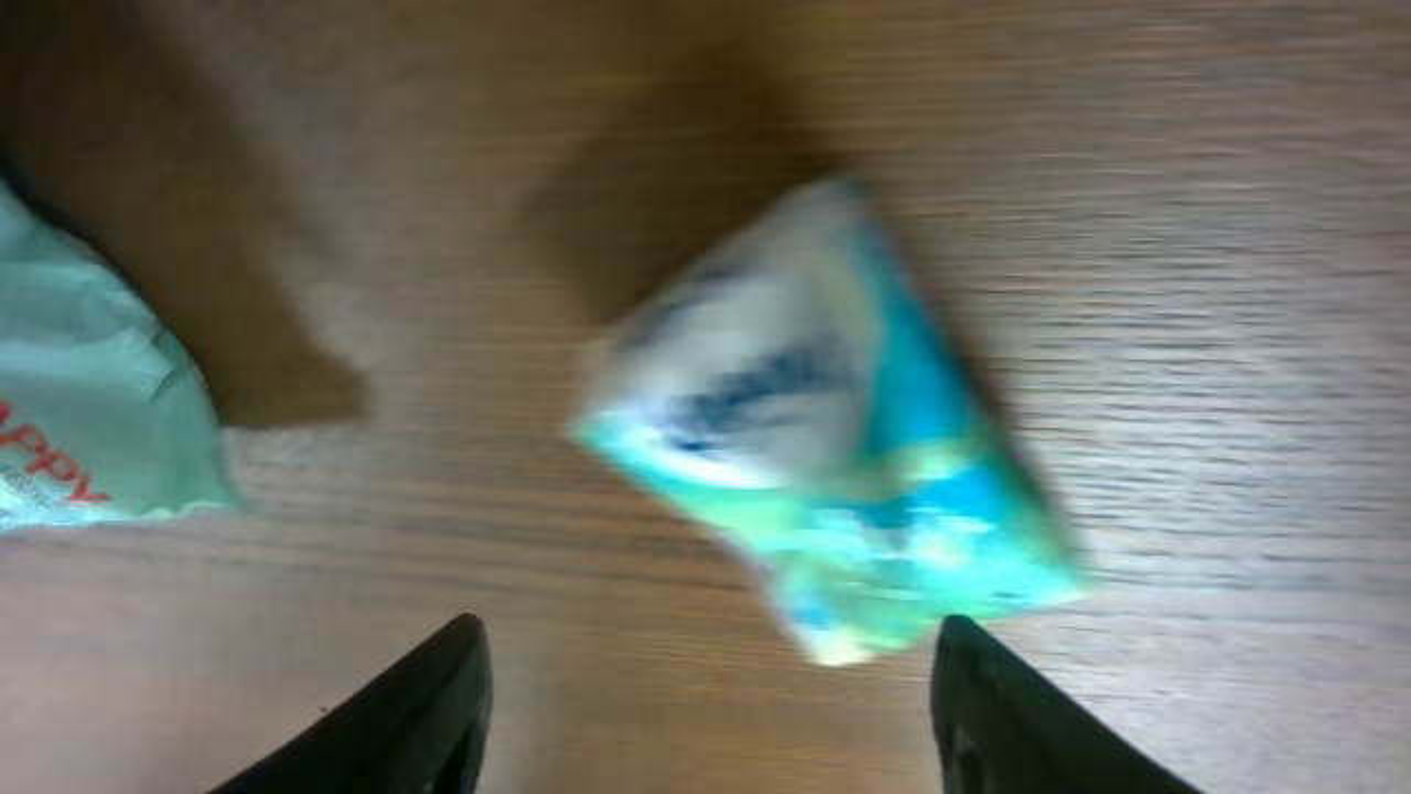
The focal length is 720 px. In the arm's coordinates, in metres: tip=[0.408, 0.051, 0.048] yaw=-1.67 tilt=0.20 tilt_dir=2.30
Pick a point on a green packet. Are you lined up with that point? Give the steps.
Green packet: pixel (111, 433)
Going straight down, the gripper lands at: (721, 524)
Error right in the picture ≈ -0.123 m
Error up in the picture ≈ -0.002 m
Picture right, in the arm's axes = (cos(yaw), sin(yaw)) = (cos(-1.67), sin(-1.67)) = (-0.099, -0.995)
Picture up, in the arm's axes = (-sin(yaw), cos(yaw)) = (0.995, -0.099)
Move = error right × picture right + error up × picture up = -0.123 × (-0.099, -0.995) + (-0.002) × (0.995, -0.099) = (0.010, 0.123) m
Target = tip + move = (0.408, 0.051) + (0.010, 0.123) = (0.418, 0.174) m
Distance to move = √(0.010² + 0.123²) = 0.123 m
Lined up (within 0.02 m)? 0.123 ≥ 0.02, so no
